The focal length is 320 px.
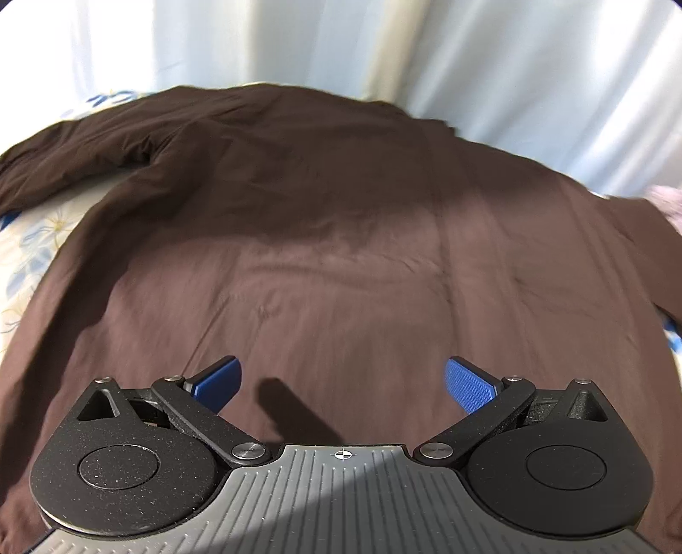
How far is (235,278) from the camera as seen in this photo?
0.190m

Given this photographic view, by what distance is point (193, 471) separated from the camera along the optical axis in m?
0.052

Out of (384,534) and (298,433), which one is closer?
(384,534)

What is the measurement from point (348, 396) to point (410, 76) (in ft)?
1.570

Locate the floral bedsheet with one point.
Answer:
(30, 238)

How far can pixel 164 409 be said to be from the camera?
7.8cm

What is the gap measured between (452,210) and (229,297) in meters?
0.202

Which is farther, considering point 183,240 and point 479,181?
point 479,181

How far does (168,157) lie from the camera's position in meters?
0.201

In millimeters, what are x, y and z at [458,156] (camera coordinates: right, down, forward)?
(133, -152, 328)

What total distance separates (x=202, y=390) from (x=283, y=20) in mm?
493

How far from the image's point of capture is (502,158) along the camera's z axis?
0.361 meters

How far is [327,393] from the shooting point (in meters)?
0.166

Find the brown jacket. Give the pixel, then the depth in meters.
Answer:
(332, 238), 0.223 meters

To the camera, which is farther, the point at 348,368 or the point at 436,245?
the point at 436,245

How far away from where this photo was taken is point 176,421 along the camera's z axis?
7.3 centimetres

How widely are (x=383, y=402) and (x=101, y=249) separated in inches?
8.02

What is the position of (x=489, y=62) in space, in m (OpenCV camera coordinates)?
(0.228, -0.353, 0.363)

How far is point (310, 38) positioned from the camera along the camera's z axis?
0.367m
